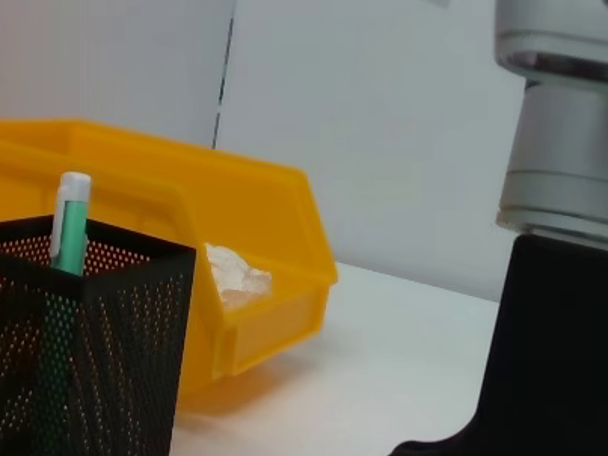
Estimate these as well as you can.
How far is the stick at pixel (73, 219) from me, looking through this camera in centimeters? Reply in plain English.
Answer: Looks like 38.2 cm.
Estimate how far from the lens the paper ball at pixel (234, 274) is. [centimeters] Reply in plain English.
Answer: Roughly 53.0 cm from the viewpoint.
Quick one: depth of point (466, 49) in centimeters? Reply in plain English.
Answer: I'd say 80.9 cm.
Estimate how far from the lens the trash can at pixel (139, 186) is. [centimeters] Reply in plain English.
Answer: 45.7 cm.
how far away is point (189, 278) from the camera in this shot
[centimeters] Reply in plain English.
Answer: About 37.4 cm.
